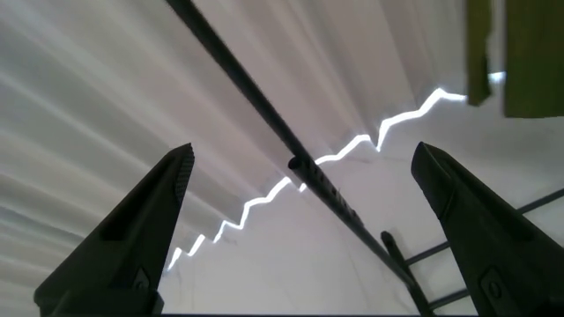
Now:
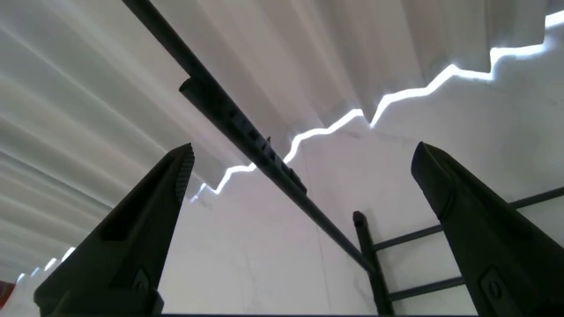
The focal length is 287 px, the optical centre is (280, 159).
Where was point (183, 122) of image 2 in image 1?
[205, 167]
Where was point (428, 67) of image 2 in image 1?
[420, 94]
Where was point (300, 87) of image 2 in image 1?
[311, 123]
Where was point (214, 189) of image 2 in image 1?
[237, 225]
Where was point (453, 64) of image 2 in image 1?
[439, 87]
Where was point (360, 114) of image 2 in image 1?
[366, 139]
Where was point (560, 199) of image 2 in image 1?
[555, 200]
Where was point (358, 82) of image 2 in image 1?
[362, 113]
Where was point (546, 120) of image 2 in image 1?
[529, 133]
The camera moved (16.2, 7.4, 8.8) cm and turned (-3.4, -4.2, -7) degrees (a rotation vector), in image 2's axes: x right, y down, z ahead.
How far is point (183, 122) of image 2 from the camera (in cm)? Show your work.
Match in image 1: (205, 167)
Lens distortion: small
Corrected for the turn = (205, 167) rotated by (3.4, 4.2, 7) degrees = (228, 142)
Shift in x = 228 - 183 = 45 px
Pixels from centre = 228 - 280 = -52 px
Depth = (focal length * move right - pixels from centre * move ahead) / shift = (287 * 16.2 - (-52) * 8.8) / 45 = (4649.4 - (-457.6)) / 45 = 5107 / 45 = 113.5 cm
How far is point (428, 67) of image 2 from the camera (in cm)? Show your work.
Match in image 1: (420, 94)
Lens distortion: small
Corrected for the turn = (420, 94) rotated by (3.4, 4.2, 7) degrees = (458, 93)
Shift in x = 458 - 428 = 30 px
Pixels from centre = 458 - 280 = 178 px
Depth = (focal length * move right - pixels from centre * move ahead) / shift = (287 * 16.2 - 178 * 8.8) / 30 = (4649.4 - 1566.4) / 30 = 3083 / 30 = 102.8 cm
